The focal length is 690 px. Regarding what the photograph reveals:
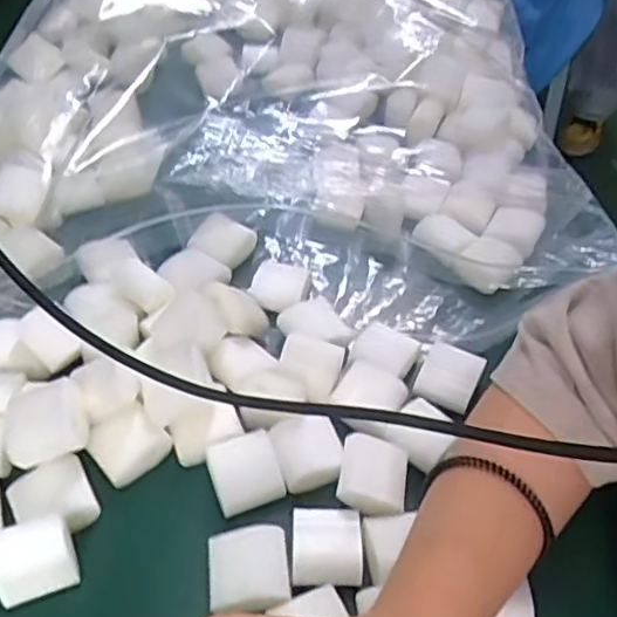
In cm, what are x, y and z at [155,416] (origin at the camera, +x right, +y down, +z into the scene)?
(-8.1, 5.7, 37.3)

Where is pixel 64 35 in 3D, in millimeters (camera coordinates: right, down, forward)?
(-212, -238, 606)

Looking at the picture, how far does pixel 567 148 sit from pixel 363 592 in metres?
1.64

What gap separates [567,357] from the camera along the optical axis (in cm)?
32.6

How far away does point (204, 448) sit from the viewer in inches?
14.60

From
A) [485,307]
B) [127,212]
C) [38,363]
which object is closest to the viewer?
[38,363]

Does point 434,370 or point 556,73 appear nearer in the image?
point 434,370

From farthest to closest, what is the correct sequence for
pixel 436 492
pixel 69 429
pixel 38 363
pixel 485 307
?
pixel 485 307
pixel 38 363
pixel 69 429
pixel 436 492

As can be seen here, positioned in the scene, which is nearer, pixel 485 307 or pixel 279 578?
pixel 279 578

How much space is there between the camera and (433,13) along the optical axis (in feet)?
2.07

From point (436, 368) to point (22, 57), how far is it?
16.95 inches

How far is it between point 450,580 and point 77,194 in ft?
1.20

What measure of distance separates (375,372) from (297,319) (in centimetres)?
5.8

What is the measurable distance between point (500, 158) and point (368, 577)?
34.0 cm

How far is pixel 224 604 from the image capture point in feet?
1.04

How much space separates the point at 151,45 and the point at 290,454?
424 millimetres

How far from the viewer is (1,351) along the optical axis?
392 millimetres

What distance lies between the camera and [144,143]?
51.8cm

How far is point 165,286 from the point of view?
0.43 meters

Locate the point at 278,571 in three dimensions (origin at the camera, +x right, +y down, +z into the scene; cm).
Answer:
(-1.4, 12.2, 32.5)

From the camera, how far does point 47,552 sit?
12.44 inches

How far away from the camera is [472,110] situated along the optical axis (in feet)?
1.81

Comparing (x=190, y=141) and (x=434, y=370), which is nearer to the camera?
(x=434, y=370)
